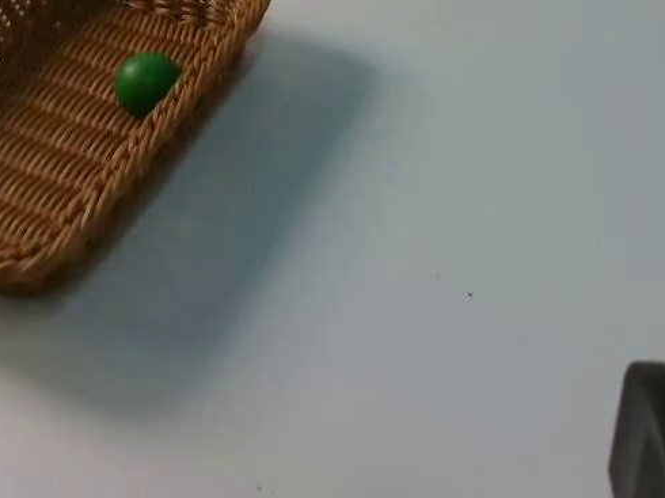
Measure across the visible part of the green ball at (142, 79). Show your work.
True size ≈ 4.2 cm
Endpoints: (119, 103), (166, 56)
Size in the image = sqrt((166 - 119)^2 + (103 - 56)^2) = 66 px
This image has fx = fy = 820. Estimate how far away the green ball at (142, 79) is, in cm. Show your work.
Distance = focal length * true size / size in the image = 820 * 4.2 / 66 = 52.2 cm
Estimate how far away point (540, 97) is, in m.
0.575
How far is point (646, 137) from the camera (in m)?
0.550
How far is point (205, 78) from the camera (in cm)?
49.8
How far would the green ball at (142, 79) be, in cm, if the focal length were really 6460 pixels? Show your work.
Distance = focal length * true size / size in the image = 6460 * 4.2 / 66 = 411.1 cm
